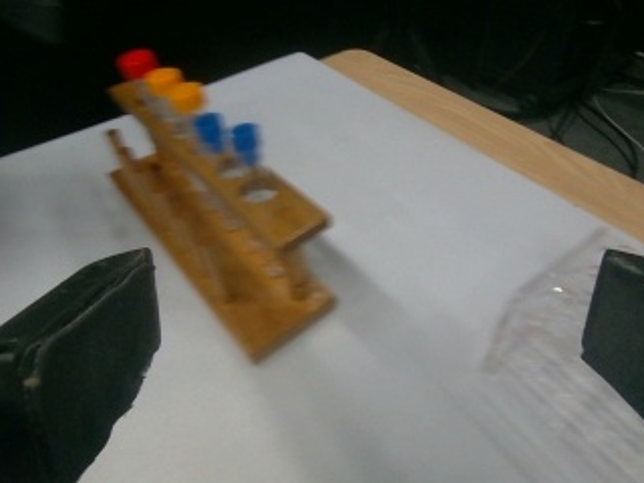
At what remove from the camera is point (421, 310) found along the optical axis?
0.963 ft

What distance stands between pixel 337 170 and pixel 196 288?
0.171 meters

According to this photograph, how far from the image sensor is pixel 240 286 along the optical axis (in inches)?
11.69

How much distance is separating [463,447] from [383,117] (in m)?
0.333

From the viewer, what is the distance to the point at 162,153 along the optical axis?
1.289ft

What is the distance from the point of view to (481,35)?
1.422 metres

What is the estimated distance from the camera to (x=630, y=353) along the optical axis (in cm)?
7.5

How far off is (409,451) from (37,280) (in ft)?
0.959

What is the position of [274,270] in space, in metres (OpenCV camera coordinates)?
(-0.033, 0.020, 0.304)

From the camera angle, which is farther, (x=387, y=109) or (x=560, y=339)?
(x=387, y=109)

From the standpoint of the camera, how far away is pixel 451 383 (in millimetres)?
257

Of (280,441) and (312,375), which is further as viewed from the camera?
(312,375)

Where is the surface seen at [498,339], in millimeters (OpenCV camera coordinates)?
(100, 56, 248)

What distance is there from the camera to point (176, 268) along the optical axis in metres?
0.331

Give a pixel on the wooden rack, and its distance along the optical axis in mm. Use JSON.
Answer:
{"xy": [222, 232], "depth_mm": 335}

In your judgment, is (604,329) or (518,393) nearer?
(604,329)

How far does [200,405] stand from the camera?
0.842 feet

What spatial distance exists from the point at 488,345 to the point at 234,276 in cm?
17.2
